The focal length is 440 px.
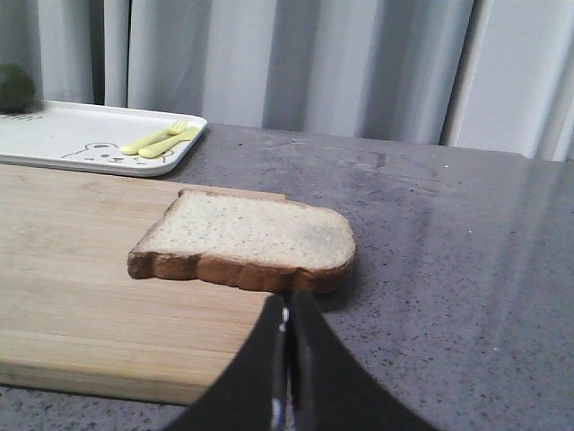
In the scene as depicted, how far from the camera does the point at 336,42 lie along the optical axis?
709mm

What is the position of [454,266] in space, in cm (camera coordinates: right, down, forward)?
(13.5, 4.8, 35.2)

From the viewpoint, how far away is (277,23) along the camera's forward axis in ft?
2.26

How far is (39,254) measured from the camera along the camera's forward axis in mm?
281

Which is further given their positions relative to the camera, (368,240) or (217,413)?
(368,240)

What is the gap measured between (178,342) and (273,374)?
0.517 feet

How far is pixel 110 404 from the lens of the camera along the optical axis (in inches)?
7.95

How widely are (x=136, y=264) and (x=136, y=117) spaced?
1.552 ft

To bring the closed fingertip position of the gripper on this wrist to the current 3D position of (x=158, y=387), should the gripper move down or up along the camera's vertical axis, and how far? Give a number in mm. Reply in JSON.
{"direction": "down", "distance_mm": 50}

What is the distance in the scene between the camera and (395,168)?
1.934 ft

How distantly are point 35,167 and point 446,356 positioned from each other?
0.42 m

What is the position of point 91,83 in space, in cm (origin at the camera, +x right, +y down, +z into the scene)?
(-31.9, -20.0, 73.6)

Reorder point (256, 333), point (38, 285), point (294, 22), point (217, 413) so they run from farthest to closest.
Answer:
point (294, 22) > point (38, 285) > point (256, 333) > point (217, 413)

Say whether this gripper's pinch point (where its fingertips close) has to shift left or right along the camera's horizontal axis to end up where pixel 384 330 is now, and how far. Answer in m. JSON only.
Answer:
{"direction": "right", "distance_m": 0.058}

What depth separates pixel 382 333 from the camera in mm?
267

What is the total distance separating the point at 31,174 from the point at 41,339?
0.779ft

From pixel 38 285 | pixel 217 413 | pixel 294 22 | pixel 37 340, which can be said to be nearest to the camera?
pixel 217 413

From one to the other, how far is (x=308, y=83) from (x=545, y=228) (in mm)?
429

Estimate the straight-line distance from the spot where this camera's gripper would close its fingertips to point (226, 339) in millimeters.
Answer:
120

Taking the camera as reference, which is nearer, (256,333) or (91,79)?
(256,333)

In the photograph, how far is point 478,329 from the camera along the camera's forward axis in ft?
0.91

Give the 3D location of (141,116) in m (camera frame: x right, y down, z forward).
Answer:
(-0.220, -0.137, 0.683)

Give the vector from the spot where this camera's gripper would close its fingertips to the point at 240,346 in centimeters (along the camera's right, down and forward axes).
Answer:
(-2.5, 3.9, 10.6)

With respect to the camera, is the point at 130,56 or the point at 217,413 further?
the point at 130,56

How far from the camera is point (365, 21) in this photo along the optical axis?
0.69 m

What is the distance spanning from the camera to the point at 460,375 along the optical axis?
9.43 inches

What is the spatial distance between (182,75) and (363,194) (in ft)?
1.39
